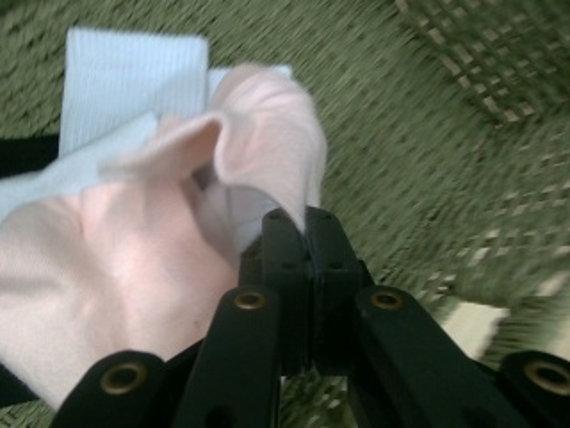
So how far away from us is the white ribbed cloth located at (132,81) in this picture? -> 0.188 m.
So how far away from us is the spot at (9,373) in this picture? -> 0.162 m.
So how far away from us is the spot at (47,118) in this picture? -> 0.184 m.
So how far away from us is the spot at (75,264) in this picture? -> 0.130 m.
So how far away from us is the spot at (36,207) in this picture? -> 0.141 m.
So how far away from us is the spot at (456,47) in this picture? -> 0.249 m.
